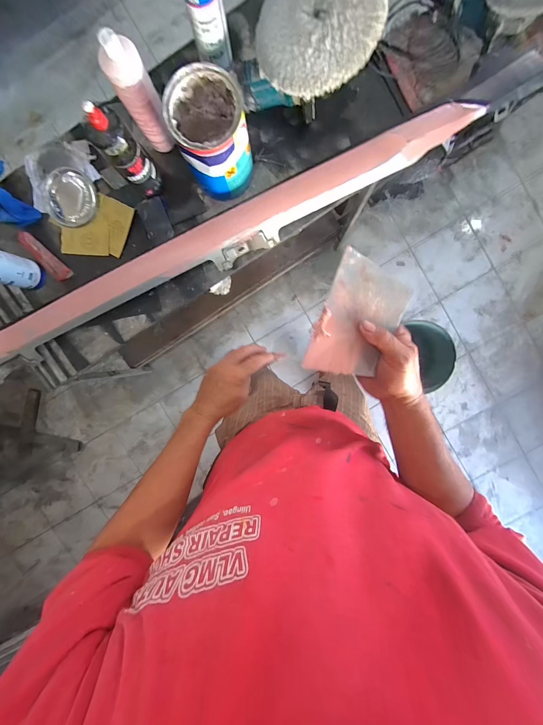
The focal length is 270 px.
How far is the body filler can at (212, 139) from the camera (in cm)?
65.6
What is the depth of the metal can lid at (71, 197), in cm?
77.4
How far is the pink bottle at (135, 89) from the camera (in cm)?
63.1
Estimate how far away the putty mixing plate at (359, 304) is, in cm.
32.4
